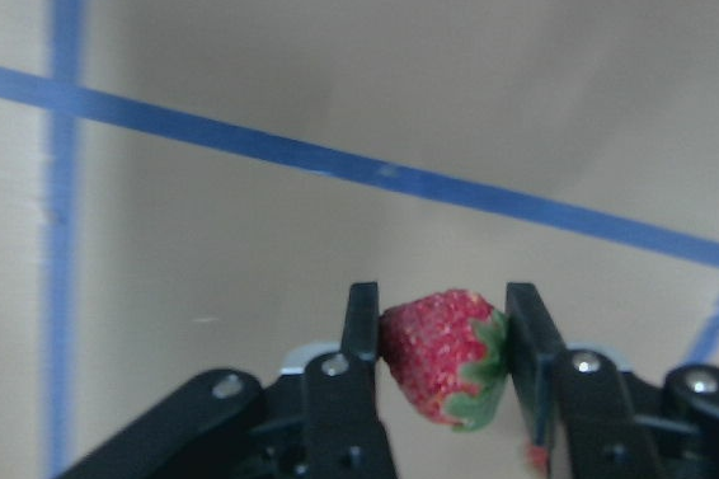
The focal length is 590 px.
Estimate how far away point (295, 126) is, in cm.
18.5
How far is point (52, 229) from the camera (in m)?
0.196
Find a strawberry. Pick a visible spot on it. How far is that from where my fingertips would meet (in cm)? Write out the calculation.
Where the fingertips would meet: pixel (443, 321), depth ≈ 15.9 cm
Strawberry: pixel (443, 338), depth ≈ 13.3 cm
Forward = object depth - fingertip depth = 13.3 - 15.9 = -2.6 cm
Right of the fingertips ≈ -0.2 cm
Down from the fingertips ≈ -0.3 cm
Total distance = √(forward² + right² + down²) = √((-2.6)² + (-0.2)² + (-0.3)²) = 2.6 cm
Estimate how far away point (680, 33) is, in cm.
17.9
